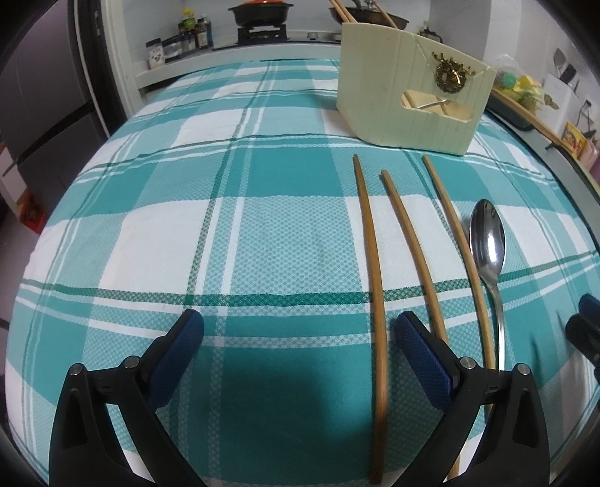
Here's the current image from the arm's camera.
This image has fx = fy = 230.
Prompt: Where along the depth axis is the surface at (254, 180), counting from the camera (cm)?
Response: 15.1 centimeters

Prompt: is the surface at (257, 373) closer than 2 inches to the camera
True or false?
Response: false

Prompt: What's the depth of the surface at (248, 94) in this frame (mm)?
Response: 267 millimeters

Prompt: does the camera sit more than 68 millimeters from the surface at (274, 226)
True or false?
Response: true

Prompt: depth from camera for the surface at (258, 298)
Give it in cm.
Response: 10.3 centimeters

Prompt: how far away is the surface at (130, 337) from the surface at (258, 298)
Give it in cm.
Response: 7.1 centimeters

